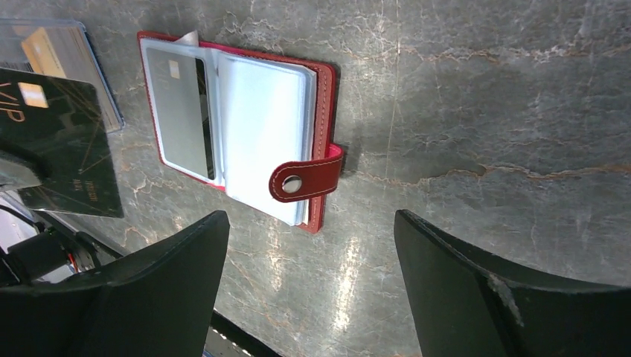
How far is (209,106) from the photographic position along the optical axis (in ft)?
0.672

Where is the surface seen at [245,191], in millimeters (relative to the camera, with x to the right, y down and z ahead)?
(-46, 8, 217)

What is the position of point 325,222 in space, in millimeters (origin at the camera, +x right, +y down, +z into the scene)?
(7, 26, 202)

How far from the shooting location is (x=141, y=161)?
0.299m

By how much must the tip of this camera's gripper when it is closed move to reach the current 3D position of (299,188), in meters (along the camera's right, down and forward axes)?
(-0.006, -0.013, 0.004)

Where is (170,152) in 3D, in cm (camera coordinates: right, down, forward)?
(-11.2, -2.1, 24.9)

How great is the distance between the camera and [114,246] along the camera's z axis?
429 mm

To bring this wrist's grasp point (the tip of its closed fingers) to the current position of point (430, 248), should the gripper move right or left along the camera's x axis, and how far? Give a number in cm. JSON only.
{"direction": "right", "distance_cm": 3.9}

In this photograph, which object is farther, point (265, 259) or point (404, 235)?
point (265, 259)

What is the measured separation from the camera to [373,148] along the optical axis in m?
0.164

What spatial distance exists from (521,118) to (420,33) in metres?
0.052

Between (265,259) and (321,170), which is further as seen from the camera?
(265,259)

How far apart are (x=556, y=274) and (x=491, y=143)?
0.215 feet

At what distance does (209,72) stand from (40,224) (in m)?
0.550

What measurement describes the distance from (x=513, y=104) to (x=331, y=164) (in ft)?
0.262

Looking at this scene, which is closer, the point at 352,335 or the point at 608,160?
the point at 608,160

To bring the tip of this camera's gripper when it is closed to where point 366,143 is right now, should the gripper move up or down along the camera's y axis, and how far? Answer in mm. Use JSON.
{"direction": "up", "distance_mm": 36}

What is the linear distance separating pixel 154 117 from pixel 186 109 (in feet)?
0.134

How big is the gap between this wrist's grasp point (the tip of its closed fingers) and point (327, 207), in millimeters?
48

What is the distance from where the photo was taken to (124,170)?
0.325m

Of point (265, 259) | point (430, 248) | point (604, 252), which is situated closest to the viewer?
point (430, 248)

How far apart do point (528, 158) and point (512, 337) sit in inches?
3.57

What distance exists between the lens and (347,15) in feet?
0.477

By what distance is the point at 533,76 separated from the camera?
0.118 m

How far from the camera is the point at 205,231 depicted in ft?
0.385

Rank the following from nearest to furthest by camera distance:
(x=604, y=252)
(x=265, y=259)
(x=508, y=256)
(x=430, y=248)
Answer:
1. (x=430, y=248)
2. (x=604, y=252)
3. (x=508, y=256)
4. (x=265, y=259)

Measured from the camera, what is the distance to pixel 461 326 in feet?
0.275
